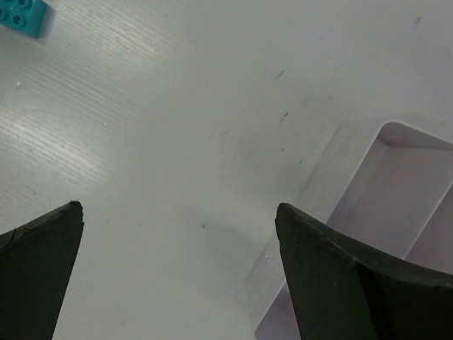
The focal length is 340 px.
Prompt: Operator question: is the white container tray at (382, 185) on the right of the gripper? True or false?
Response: true

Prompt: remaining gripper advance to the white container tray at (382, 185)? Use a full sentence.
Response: The along-axis distance from the fingertips to the white container tray at (382, 185) works out to 0.09 m.

